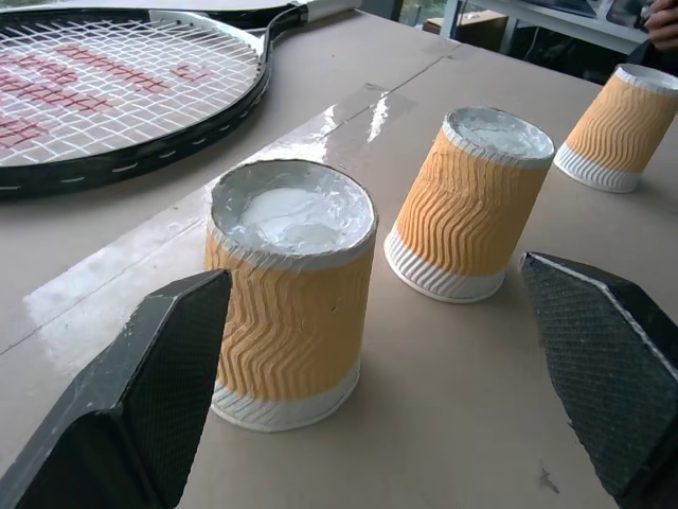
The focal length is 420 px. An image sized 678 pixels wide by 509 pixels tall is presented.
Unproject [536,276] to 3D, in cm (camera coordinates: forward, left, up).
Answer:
(9.7, -4.6, -0.5)

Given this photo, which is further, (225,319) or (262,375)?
(262,375)

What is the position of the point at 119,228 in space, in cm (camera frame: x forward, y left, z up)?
(22.8, 12.2, 1.5)

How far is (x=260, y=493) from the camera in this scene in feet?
0.470

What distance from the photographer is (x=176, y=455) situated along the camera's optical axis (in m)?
0.069

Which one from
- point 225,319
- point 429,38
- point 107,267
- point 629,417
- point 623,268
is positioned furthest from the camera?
point 429,38

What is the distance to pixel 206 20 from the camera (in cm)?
41.9

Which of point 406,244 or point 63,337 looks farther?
point 406,244

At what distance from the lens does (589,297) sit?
0.251ft

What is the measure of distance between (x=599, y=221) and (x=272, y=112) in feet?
0.891

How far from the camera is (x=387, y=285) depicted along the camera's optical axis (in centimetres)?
23.2

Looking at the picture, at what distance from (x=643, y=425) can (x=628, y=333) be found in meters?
0.014

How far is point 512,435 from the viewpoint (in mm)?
174

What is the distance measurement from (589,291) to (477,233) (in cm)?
12.8

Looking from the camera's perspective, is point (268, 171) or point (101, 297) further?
point (101, 297)

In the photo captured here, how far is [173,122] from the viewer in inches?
11.90

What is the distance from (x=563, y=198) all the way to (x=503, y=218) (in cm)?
15.5

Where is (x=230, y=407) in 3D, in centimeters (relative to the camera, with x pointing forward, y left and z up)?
(15.9, 4.2, -5.8)

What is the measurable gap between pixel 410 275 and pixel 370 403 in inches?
3.07

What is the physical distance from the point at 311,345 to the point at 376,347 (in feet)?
0.215

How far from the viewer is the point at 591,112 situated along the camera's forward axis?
32.3 cm

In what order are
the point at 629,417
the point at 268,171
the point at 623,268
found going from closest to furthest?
the point at 629,417 → the point at 268,171 → the point at 623,268

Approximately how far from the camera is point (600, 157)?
0.324m
